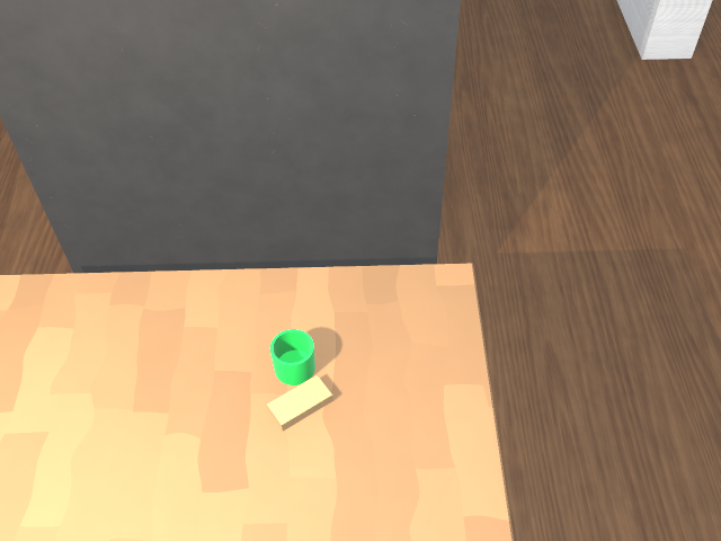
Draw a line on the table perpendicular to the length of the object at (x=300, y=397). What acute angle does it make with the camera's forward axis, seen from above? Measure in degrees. 35 degrees
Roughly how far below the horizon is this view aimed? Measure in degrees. 50 degrees
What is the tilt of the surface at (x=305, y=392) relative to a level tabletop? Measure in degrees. 0 degrees
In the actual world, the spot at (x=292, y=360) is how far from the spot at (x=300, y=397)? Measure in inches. 2 inches
